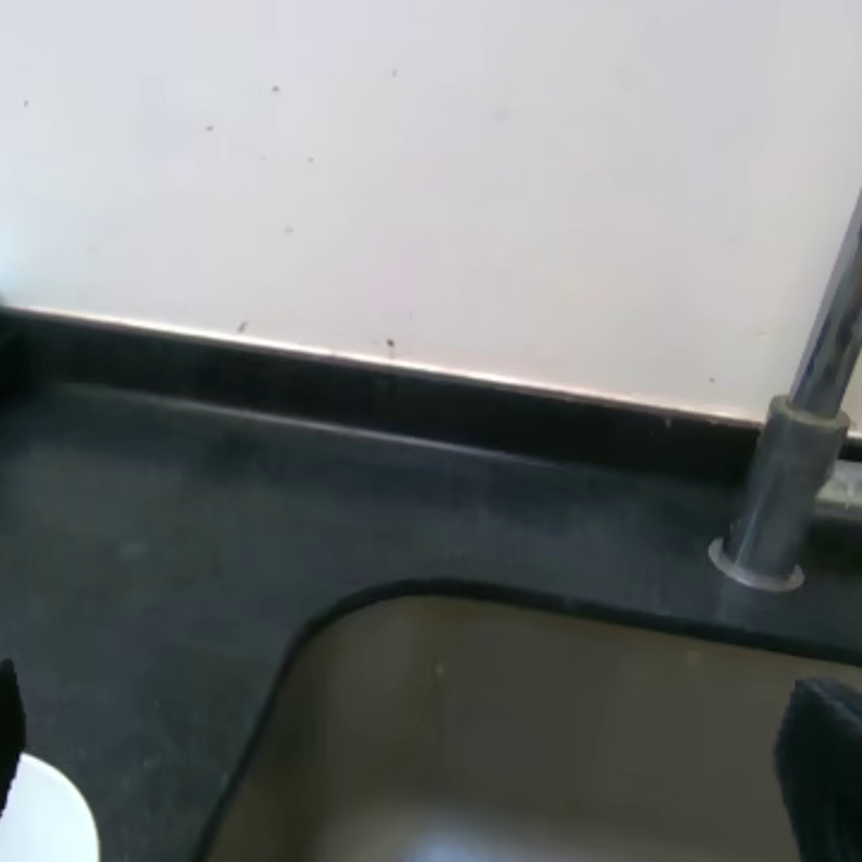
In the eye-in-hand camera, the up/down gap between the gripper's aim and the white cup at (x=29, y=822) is 14.5 centimetres down.
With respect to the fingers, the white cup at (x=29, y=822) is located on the left.
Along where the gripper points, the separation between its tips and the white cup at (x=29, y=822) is 8.1 centimetres.
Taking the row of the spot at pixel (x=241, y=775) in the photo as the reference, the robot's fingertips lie above it.
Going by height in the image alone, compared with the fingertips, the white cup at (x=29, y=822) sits lower.
